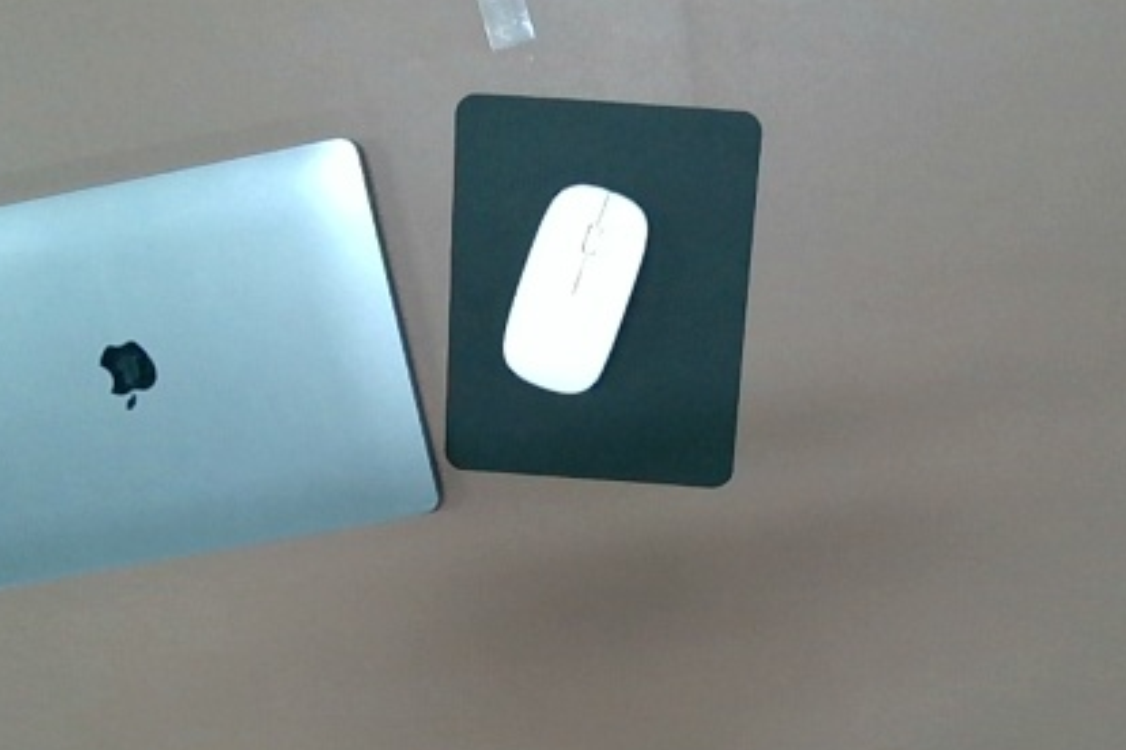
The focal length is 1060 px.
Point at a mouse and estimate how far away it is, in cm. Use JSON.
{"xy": [586, 254], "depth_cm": 56.9}
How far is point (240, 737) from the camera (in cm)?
63.8
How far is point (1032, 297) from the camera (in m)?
0.57
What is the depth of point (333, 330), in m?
0.57
